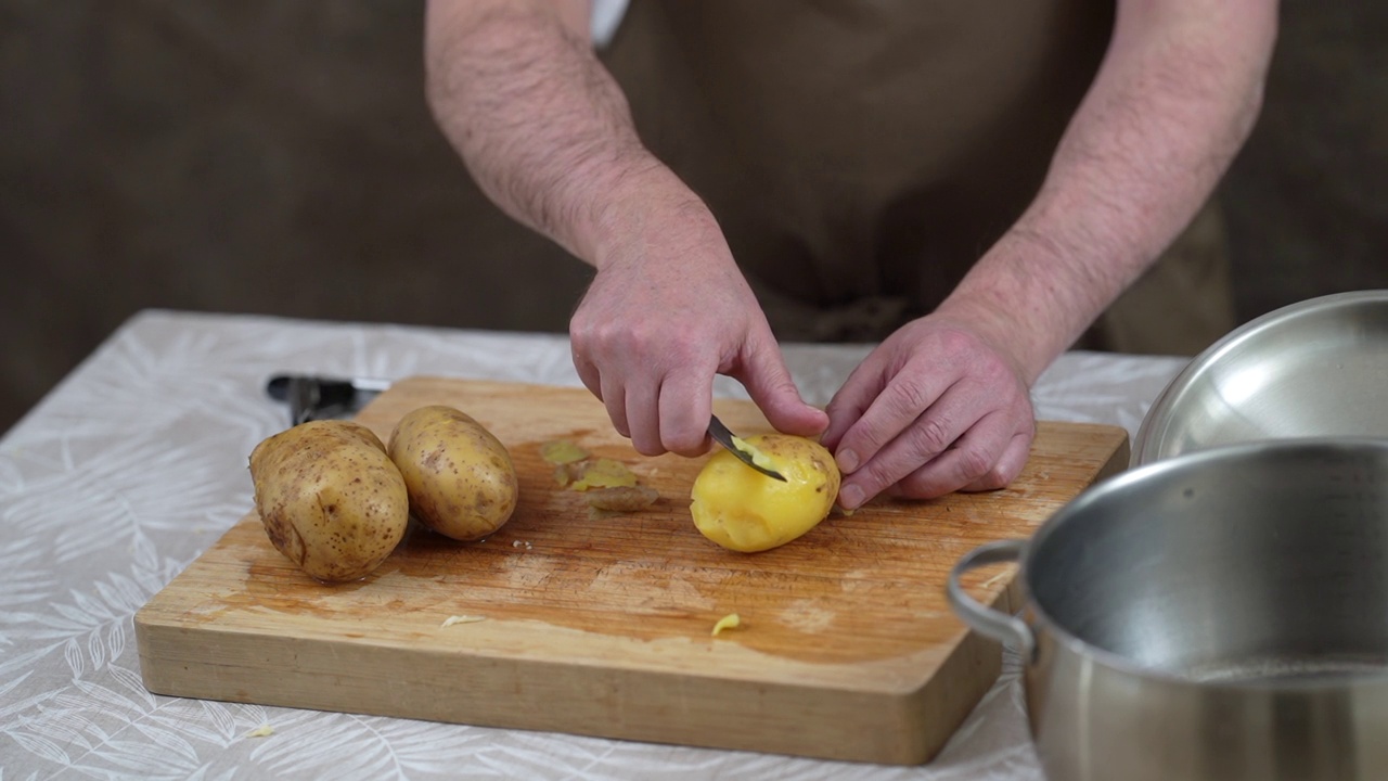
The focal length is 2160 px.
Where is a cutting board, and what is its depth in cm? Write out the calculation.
Position in the image: (620, 606)
Opposite edges: (135, 621), (1016, 592)
Size in pixels = √((1016 - 135)² + (621 - 592)²) = 881 px
Real size ≈ 44.0 cm
Depth = focal length × real size / size in pixels = 2160 × 44.0 / 881 = 107.9 cm
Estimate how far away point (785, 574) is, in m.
1.10
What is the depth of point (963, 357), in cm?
116.8
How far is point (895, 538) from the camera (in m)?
1.13
